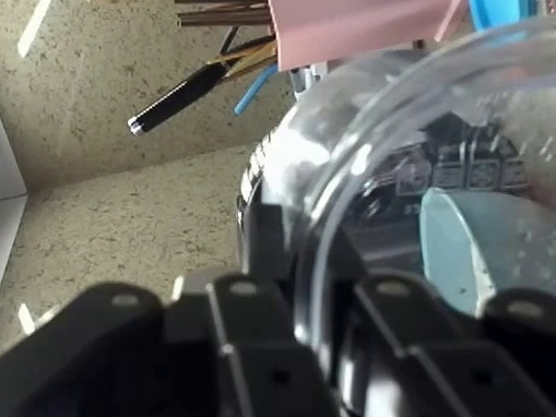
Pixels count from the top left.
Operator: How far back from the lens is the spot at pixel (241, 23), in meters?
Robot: Roughly 0.742 meters.
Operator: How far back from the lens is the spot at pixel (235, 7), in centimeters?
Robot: Roughly 75.7 centimeters.
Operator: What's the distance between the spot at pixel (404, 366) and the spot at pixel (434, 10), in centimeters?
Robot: Roughly 67.0 centimeters.
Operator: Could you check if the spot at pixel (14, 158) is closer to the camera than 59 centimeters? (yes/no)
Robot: No.
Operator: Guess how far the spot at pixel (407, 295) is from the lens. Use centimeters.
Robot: Roughly 13.3 centimeters.
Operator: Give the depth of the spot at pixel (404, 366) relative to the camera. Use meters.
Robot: Roughly 0.114 meters.
